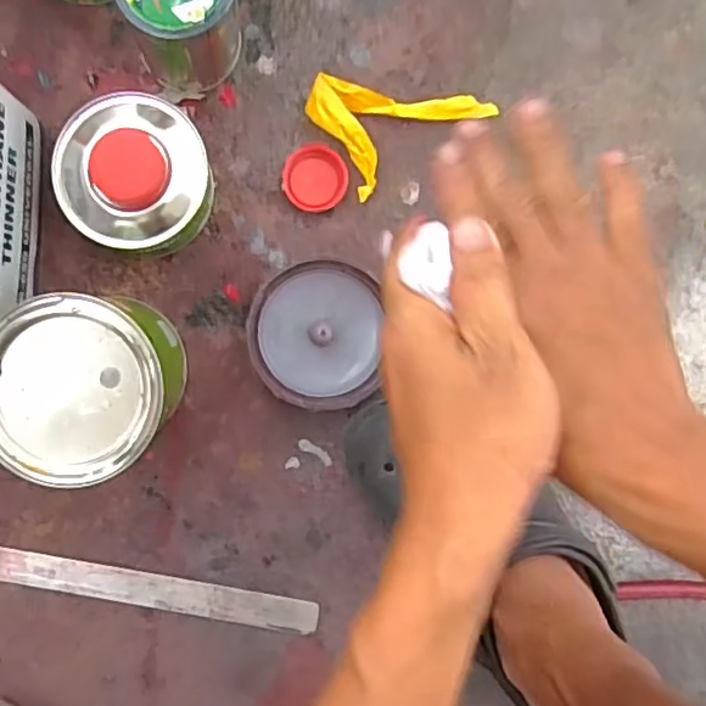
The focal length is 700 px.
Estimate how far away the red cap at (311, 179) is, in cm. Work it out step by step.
Edges: (315, 143), (315, 214)
Physical span ≈ 5.3 cm
Span in pixels = 214 - 143 = 71 px
Depth = focal length × physical span / span in pixels = 700 × 5.3 / 71 = 52.3 cm
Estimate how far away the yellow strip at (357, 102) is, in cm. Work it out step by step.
Edges: (357, 199), (498, 107)
Physical span ≈ 12.1 cm
Span in pixels = √((498 - 357)² + (199 - 107)²) = 168 px
Depth = focal length × physical span / span in pixels = 700 × 12.1 / 168 = 50.4 cm
